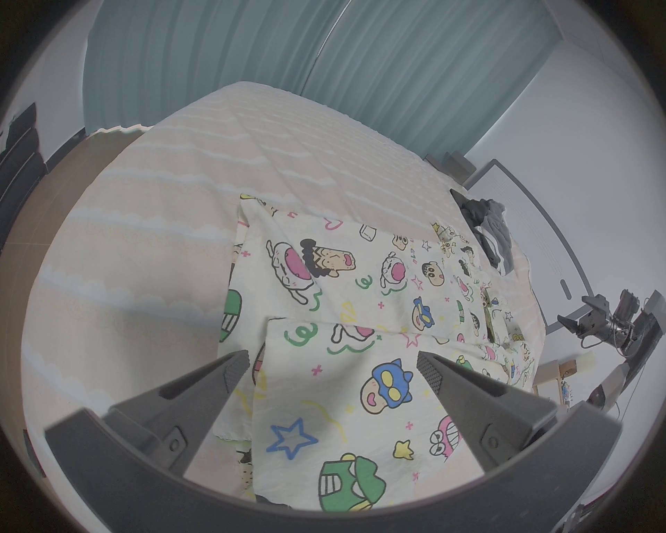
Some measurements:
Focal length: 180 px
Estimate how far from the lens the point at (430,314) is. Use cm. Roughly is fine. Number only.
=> 21
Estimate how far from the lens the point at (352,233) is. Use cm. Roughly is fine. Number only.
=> 21
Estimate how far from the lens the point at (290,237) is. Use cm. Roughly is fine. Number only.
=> 18
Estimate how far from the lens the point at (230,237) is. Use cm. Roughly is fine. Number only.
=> 15
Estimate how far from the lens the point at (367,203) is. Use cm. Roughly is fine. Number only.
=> 31
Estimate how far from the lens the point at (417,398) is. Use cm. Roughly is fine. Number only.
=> 13
